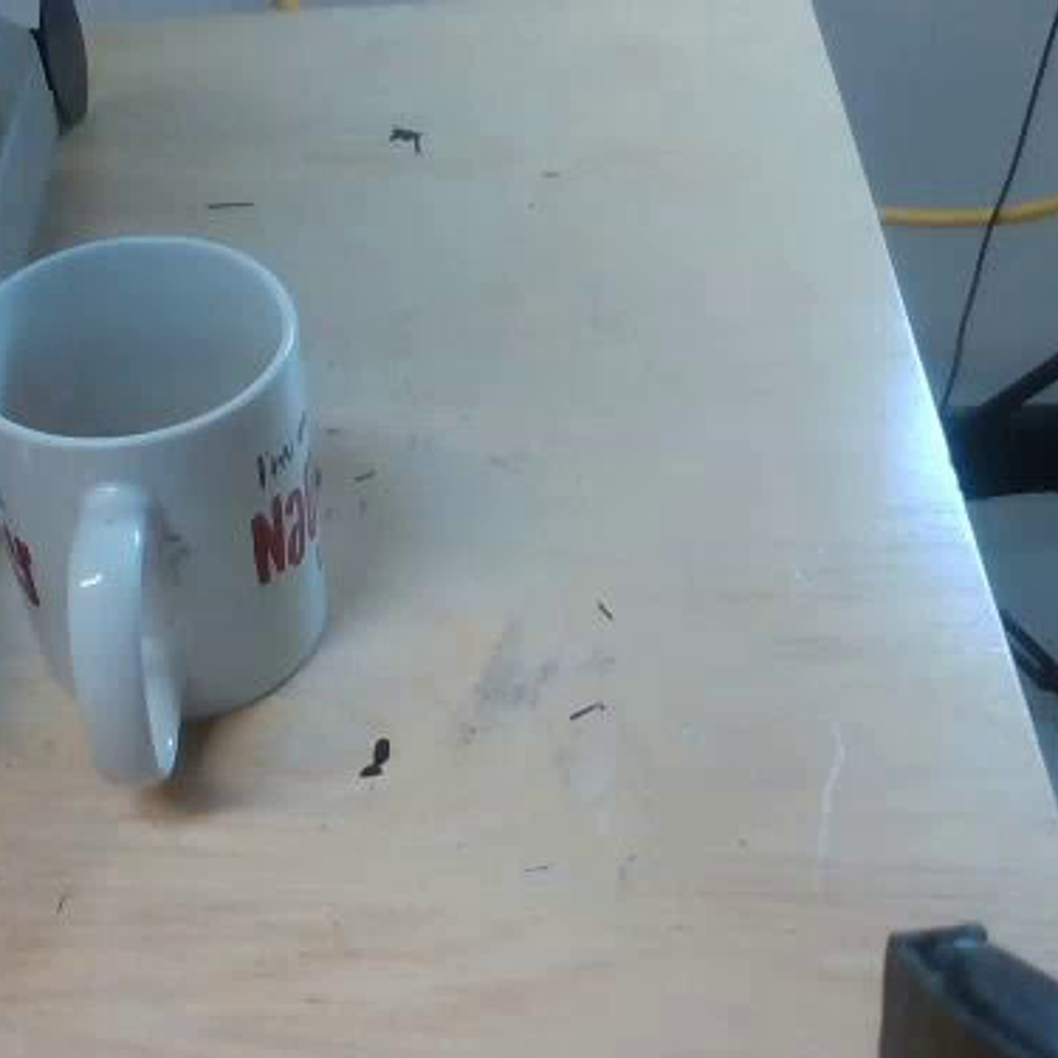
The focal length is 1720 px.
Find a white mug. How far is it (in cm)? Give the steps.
Pixel: (125, 373)
Edges: (99, 244), (220, 711)
Size in the image = √((220 − 99)² + (711 − 244)²) = 482 px
Physical size ≈ 12.2 cm
Distance = focal length × physical size / size in the image = 1720 × 12.2 / 482 = 43.5 cm
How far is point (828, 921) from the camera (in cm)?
39.9
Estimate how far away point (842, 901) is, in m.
0.403
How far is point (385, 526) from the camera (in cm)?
50.1
